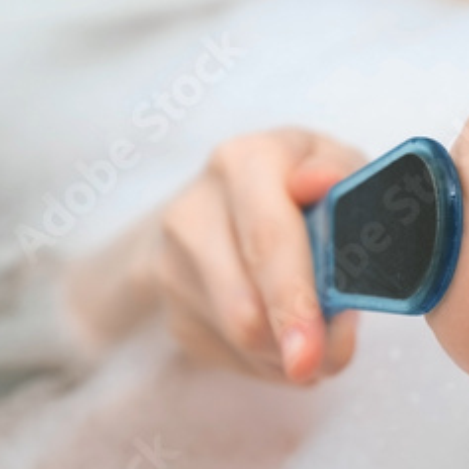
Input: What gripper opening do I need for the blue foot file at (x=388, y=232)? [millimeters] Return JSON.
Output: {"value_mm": 55}
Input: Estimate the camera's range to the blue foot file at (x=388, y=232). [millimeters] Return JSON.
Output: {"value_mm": 496}
